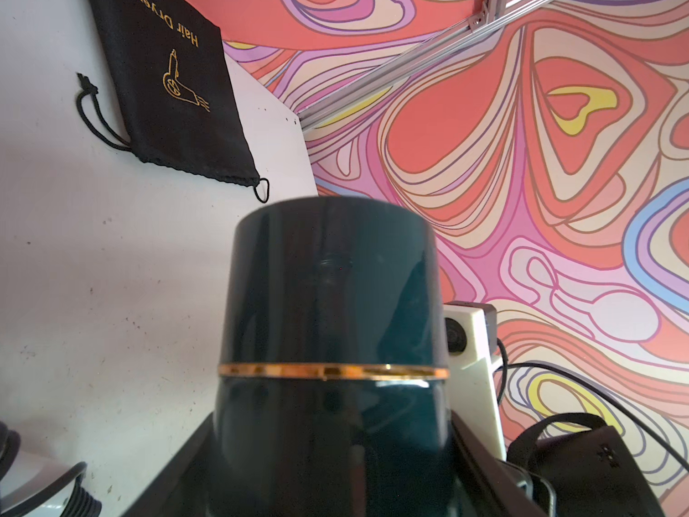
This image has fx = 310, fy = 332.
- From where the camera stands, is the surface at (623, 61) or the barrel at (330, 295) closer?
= barrel at (330, 295)
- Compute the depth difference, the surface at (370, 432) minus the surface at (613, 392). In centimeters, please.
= -50.3
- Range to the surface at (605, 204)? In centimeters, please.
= 57.5
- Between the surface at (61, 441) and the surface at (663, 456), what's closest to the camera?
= surface at (61, 441)
